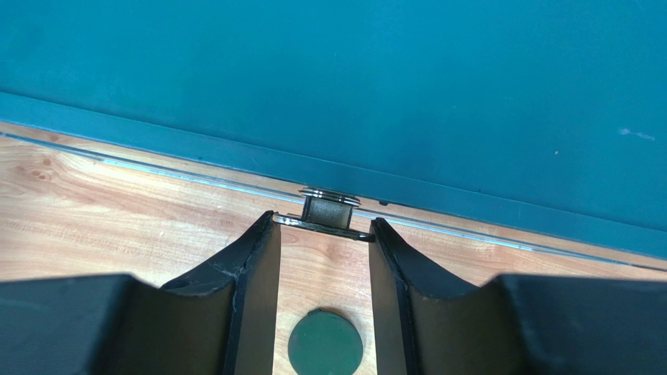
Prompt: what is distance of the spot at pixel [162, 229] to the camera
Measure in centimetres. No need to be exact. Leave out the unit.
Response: 25

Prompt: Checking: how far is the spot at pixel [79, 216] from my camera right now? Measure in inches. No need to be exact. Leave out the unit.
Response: 10

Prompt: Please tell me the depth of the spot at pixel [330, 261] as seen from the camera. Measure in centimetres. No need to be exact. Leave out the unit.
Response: 25

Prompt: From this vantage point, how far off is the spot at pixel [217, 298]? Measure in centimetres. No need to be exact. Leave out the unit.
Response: 6

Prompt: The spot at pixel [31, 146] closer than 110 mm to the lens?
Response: No

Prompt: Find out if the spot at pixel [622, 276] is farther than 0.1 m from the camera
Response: Yes

